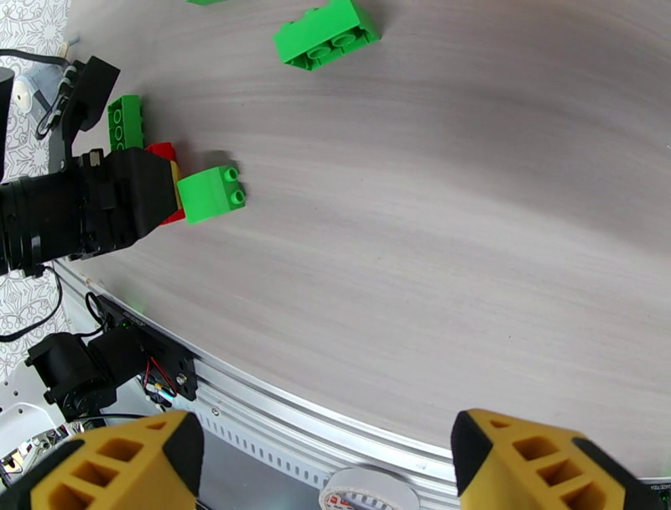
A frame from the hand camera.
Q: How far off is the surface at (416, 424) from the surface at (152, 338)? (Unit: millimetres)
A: Roughly 279 millimetres.
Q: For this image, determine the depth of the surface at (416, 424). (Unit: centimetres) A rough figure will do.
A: Roughly 23 centimetres.
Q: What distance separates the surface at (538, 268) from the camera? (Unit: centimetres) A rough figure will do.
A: Roughly 17 centimetres.
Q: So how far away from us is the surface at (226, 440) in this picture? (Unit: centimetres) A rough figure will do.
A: Roughly 35 centimetres.
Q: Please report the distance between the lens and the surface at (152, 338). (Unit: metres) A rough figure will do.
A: Roughly 0.34 metres.
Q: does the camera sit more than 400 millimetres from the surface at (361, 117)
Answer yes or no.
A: No.
